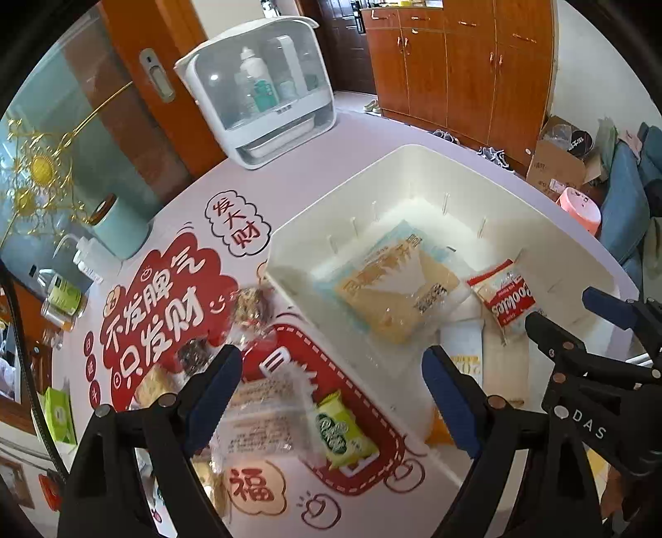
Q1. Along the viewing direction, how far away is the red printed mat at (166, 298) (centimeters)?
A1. 34.7 cm

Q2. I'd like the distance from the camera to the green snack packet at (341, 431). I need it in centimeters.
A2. 19.7 cm

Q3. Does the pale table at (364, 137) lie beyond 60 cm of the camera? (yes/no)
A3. No

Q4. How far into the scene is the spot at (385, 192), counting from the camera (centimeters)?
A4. 29.7 cm

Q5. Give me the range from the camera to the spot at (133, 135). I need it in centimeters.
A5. 37.7 cm

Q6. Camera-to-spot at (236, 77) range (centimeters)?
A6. 32.3 cm

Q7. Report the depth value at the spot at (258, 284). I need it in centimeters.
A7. 31.8 cm

